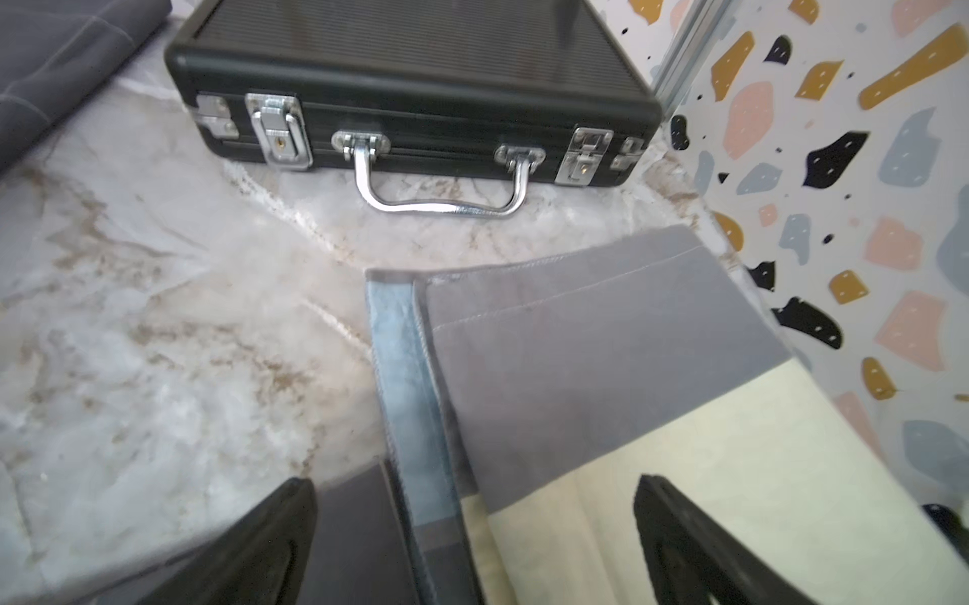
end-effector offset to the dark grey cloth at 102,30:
27 centimeters left; 14 centimeters up; 23 centimeters forward
